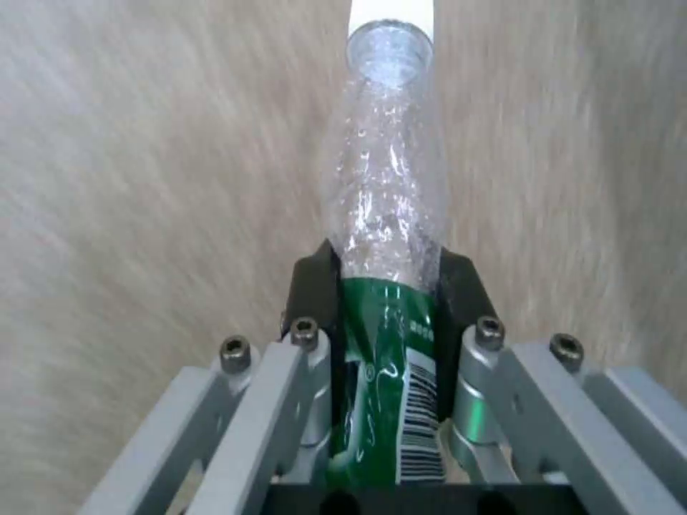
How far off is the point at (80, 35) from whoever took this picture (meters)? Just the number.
0.235

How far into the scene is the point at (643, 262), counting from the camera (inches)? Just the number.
9.1

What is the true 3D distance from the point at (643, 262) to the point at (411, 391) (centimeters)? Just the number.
22.9

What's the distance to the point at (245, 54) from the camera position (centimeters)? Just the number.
24.2

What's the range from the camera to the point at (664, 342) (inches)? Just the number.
8.7

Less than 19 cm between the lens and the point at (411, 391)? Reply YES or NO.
YES

